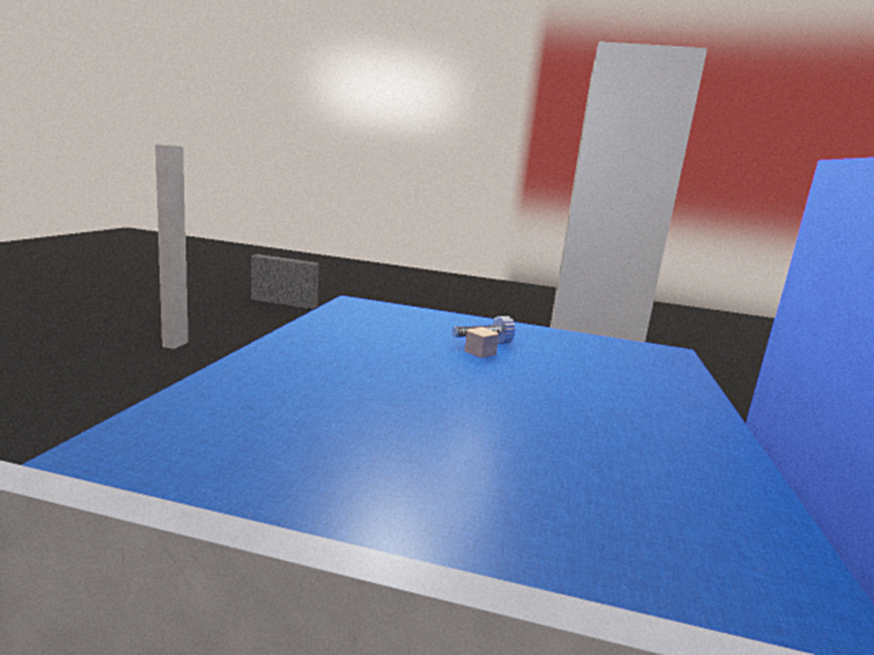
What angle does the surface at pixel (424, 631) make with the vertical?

~0 deg

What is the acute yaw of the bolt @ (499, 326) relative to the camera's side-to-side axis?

~26 deg

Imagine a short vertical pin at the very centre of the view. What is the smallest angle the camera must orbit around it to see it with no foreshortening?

~16 deg

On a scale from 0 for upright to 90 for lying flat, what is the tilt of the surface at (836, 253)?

~0 deg

